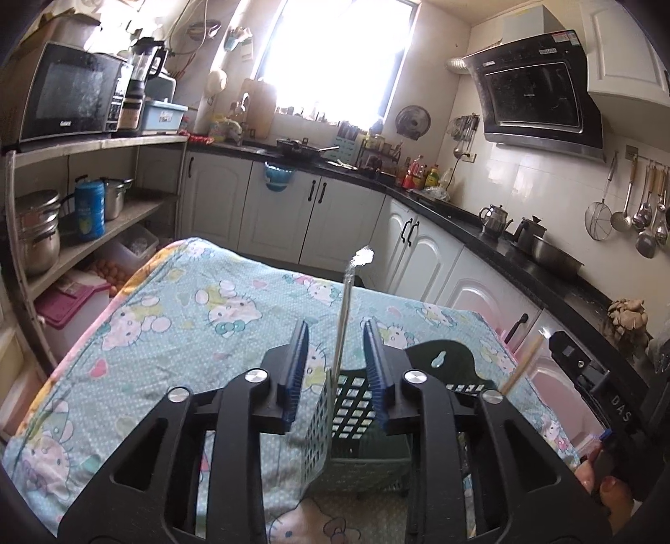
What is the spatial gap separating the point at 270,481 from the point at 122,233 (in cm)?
127.4

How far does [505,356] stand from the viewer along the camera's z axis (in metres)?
0.473

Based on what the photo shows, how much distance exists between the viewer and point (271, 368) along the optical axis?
0.273 ft

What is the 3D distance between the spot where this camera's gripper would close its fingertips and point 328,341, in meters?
0.268

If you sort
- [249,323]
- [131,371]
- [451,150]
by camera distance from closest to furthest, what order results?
[131,371] → [249,323] → [451,150]

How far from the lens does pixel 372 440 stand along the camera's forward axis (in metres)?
0.211

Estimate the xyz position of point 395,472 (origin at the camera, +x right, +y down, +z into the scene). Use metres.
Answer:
(0.045, 0.152, 0.142)

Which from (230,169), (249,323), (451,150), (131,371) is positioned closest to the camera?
(131,371)

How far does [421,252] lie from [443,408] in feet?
3.559

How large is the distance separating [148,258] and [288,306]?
38.71 inches

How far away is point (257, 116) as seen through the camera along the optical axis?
1644 millimetres

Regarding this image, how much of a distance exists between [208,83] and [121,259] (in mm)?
1297

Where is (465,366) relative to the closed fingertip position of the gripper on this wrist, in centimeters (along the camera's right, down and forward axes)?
(11.7, 5.3, 6.5)

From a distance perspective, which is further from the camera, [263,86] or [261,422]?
[263,86]

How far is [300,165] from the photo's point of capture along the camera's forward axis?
1.395m

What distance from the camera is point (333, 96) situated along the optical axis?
1.789m

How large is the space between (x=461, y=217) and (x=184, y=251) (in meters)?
1.133

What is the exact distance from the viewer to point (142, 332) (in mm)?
271

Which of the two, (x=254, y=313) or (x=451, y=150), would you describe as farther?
(x=451, y=150)

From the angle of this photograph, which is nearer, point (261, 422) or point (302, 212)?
point (261, 422)

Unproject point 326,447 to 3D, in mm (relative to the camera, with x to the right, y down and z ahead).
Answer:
(-5, 111, 131)

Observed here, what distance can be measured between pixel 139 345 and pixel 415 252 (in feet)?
3.563

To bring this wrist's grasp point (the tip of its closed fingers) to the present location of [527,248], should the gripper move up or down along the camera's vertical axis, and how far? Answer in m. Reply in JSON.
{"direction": "up", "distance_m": 0.115}

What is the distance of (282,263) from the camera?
1661 millimetres

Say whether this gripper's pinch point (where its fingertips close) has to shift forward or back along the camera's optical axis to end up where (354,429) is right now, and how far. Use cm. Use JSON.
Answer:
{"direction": "forward", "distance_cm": 9.0}

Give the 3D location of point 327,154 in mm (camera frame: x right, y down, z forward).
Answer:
(-53, -865, 1855)

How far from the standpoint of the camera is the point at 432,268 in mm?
975
